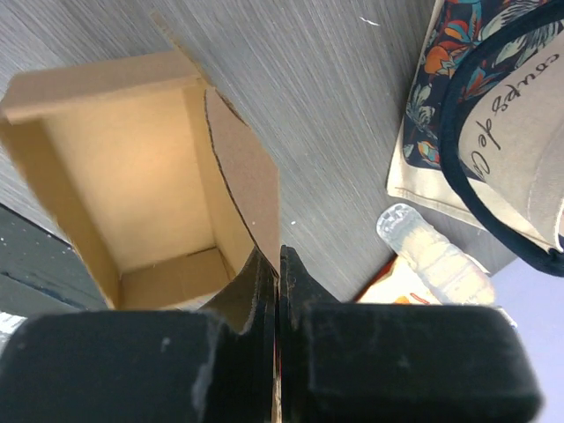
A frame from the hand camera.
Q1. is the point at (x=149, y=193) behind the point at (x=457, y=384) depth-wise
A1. yes

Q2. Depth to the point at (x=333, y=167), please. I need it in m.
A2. 0.422 m

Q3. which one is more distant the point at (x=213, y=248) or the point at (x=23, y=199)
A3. the point at (x=213, y=248)

